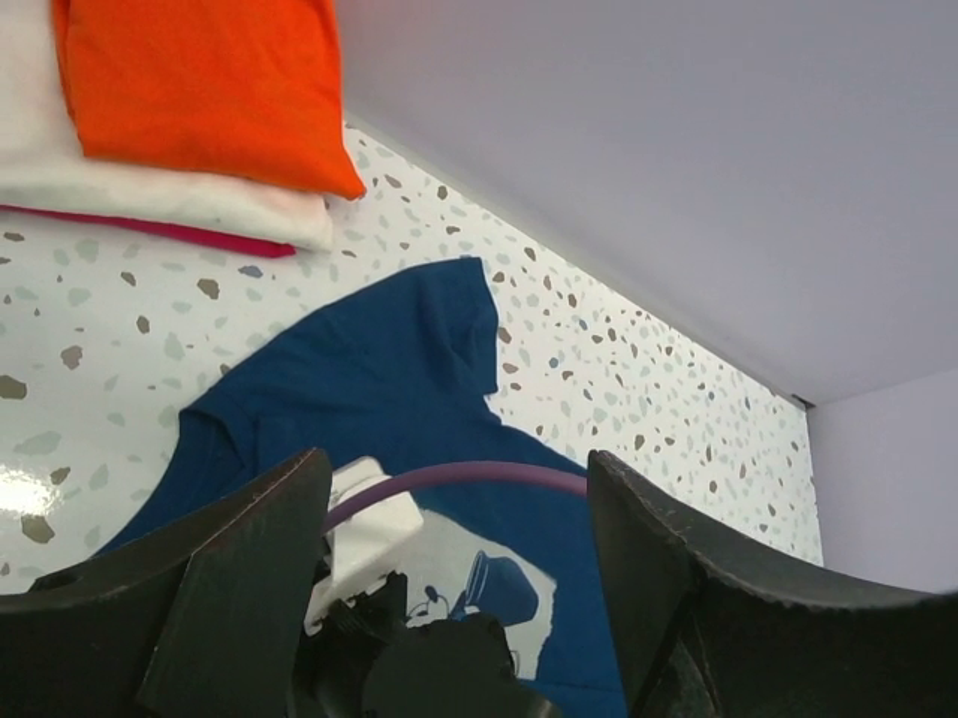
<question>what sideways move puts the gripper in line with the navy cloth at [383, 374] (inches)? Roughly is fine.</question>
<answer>left 3</answer>
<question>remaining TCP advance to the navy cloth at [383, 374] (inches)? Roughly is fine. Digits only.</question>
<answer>10</answer>
